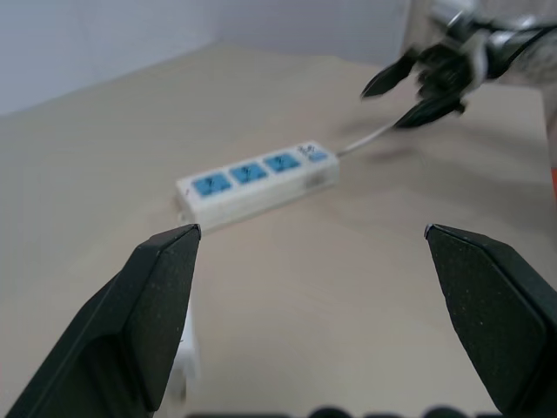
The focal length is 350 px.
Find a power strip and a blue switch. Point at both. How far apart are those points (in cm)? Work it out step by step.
Power strip: at (224, 195), depth ≈ 33.9 cm
Blue switch: at (211, 185), depth ≈ 35.4 cm
Difference across the image ≈ 1.9 cm
Depth difference = 35.4 - 33.9 = 1.5 cm
Straight-line distance = √(difference across the image² + depth difference²) = √(1.9² + 1.5²) = 2.4 cm
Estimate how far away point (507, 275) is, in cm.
6.8
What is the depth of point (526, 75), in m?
0.38
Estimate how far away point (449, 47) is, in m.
0.38
